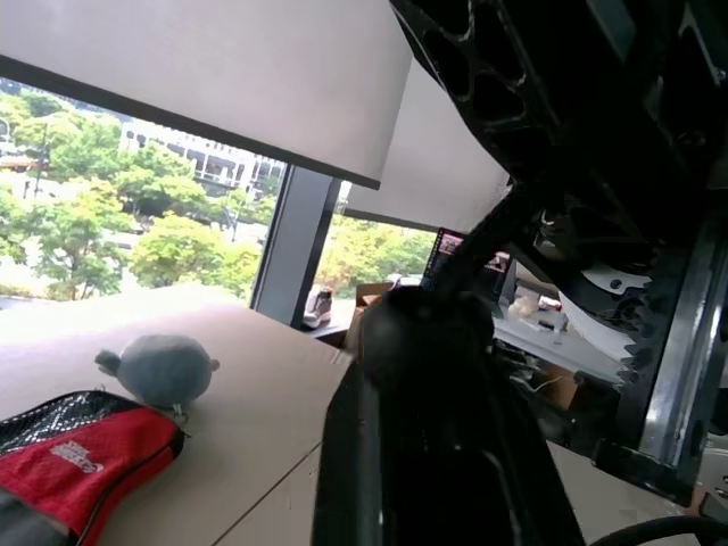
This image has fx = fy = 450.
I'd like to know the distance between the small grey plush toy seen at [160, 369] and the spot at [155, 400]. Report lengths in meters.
0.029 m
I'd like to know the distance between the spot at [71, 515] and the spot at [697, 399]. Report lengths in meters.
0.315 m
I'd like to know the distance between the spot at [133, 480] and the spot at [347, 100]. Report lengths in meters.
0.830 m
